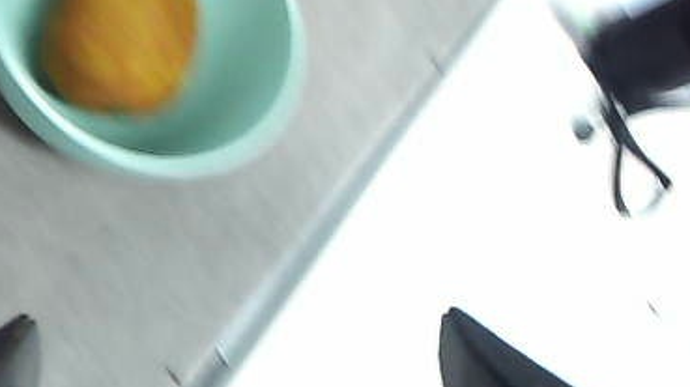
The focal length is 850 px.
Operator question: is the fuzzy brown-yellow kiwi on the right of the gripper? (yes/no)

no

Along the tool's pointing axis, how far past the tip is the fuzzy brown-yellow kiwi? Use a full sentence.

Along where the gripper points, the separation between its tips and the fuzzy brown-yellow kiwi is 0.192 metres.

